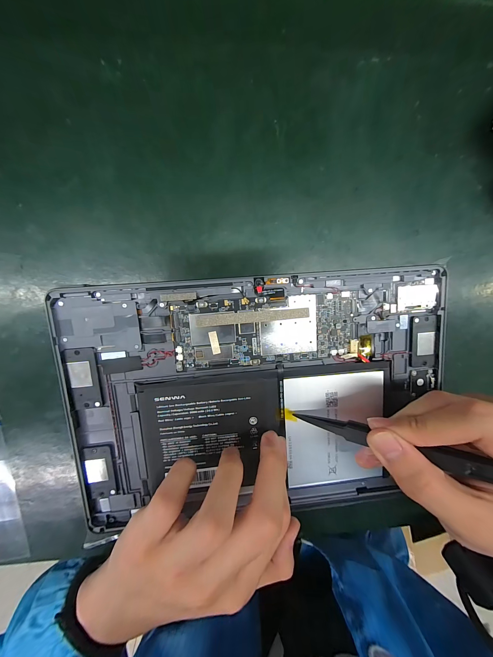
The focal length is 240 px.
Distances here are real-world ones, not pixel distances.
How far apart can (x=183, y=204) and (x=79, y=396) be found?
14.2 centimetres

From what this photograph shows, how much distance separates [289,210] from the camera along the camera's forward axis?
163 millimetres

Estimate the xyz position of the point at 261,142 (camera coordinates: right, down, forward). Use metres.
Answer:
(0.010, -0.123, 0.156)

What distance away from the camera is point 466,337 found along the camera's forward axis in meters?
0.187

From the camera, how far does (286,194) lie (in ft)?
0.530

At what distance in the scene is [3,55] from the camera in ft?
0.449

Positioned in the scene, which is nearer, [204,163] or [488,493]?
[488,493]

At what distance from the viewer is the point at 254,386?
0.163 m

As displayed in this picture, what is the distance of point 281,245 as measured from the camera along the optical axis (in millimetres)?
166

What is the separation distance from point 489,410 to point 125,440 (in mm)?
205

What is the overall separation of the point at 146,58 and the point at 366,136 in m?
0.147

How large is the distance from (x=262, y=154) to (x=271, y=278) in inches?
3.32

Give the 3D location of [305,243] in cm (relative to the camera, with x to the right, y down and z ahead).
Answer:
(4.2, -6.1, 16.8)

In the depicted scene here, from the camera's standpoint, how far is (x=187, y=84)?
147mm

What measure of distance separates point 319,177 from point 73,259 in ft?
0.570

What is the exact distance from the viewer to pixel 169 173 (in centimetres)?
15.3

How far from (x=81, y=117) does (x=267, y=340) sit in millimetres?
179

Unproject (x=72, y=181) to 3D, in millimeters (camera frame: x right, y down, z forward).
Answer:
(-110, -94, 150)

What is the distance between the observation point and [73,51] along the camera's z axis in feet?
0.456

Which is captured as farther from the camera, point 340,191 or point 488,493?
point 340,191
